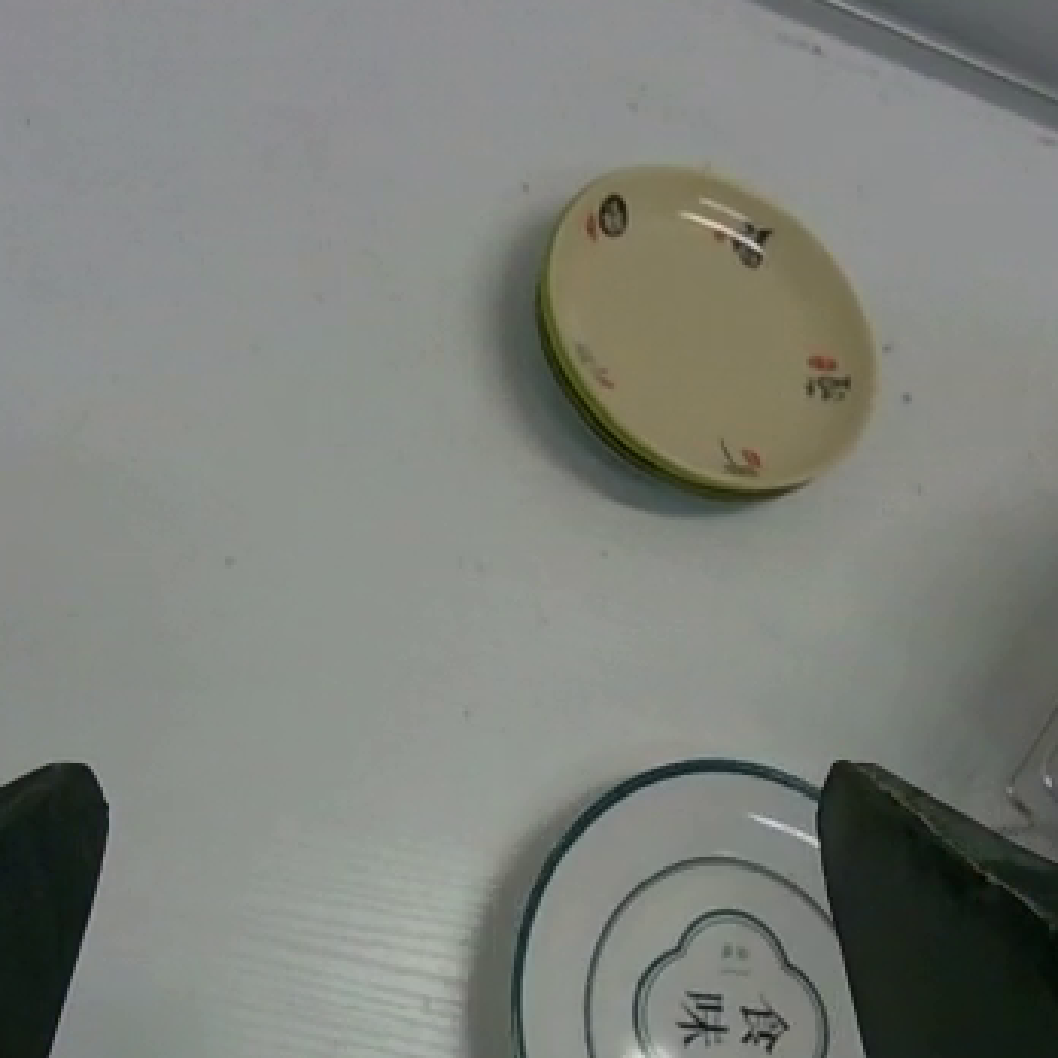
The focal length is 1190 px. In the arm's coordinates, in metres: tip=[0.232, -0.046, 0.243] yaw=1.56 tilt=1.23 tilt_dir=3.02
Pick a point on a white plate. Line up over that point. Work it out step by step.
White plate: pixel (685, 1023)
Going straight down, the gripper lands at: (251, 955)
Offset right in the picture: about 0.150 m
Offset up in the picture: about -0.020 m
Picture right, in the arm's axes = (cos(yaw), sin(yaw)) = (cos(1.56), sin(1.56)) = (0.011, 1.000)
Picture up, in the arm's axes = (-sin(yaw), cos(yaw)) = (-1.000, 0.011)
Move = offset right * picture right + offset up * picture up = 0.150 * (0.011, 1.000) + (-0.020) * (-1.000, 0.011) = (0.022, 0.150) m
New position = tip + move = (0.232, -0.046) + (0.022, 0.150) = (0.254, 0.104) m
Length of the move = sqrt(0.022^2 + 0.150^2) = 0.152 m
Already lined up (within 0.02 m)? 0.152 >= 0.02, so no
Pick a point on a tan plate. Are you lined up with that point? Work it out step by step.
Tan plate: pixel (712, 329)
Going straight down, the gripper lands at: (251, 955)
Offset right in the picture: about 0.169 m
Offset up in the picture: about 0.252 m
Picture right, in the arm's axes = (cos(yaw), sin(yaw)) = (cos(1.56), sin(1.56)) = (0.011, 1.000)
Picture up, in the arm's axes = (-sin(yaw), cos(yaw)) = (-1.000, 0.011)
Move = offset right * picture right + offset up * picture up = 0.169 * (0.011, 1.000) + 0.252 * (-1.000, 0.011) = (-0.250, 0.172) m
New position = tip + move = (0.232, -0.046) + (-0.250, 0.172) = (-0.018, 0.126) m
Length of the move = sqrt((-0.250)^2 + 0.172^2) = 0.303 m
Lined up (within 0.02 m)? 0.303 >= 0.02, so no
